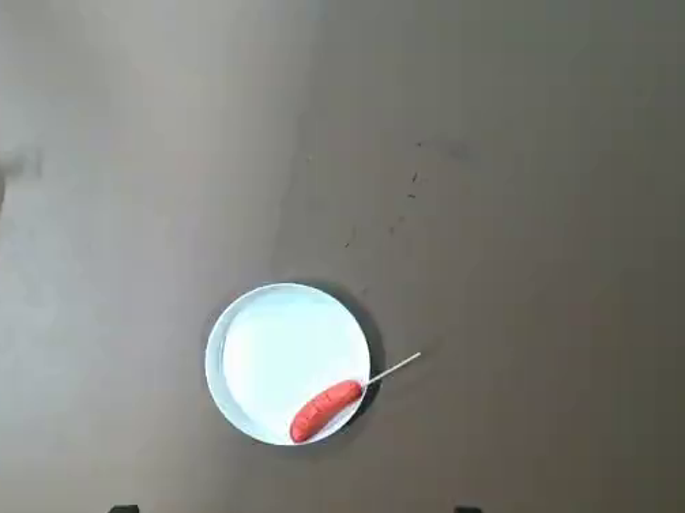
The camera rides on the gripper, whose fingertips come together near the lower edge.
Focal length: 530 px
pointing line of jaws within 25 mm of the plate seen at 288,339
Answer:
no
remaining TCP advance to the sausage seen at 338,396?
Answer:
414 mm
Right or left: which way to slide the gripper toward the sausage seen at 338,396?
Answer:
right
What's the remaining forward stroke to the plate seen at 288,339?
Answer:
438 mm
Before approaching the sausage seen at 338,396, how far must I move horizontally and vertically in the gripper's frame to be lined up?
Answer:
right by 16 mm / down by 69 mm
